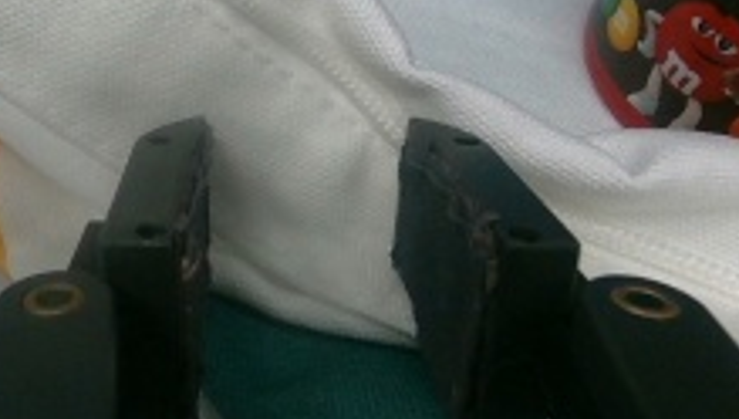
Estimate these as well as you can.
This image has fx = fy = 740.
Depth reading at the spot at pixel (x=163, y=15)?
[1] 9.4 cm
[2] 16.0 cm
[3] 27.3 cm
[1] 9.4 cm

Is the spot at pixel (x=551, y=400) or is the spot at pixel (x=18, y=113) the farther one from the camera?
[1] the spot at pixel (x=551, y=400)
[2] the spot at pixel (x=18, y=113)
[2] the spot at pixel (x=18, y=113)

Give an estimate of the distance between the spot at pixel (x=551, y=400) and the spot at pixel (x=561, y=383). Give it in centimetres.
0.3 cm

What is the true 3D distance from the spot at pixel (x=187, y=18) to the spot at pixel (x=372, y=305)?
[1] 2.9 cm
[2] 4.5 cm
[3] 7.1 cm
[2] 4.5 cm

How much distance separates the camera from the spot at pixel (x=372, y=305)?
[1] 17.8 cm
[2] 5.3 cm
[3] 9.7 cm
[3] 9.7 cm

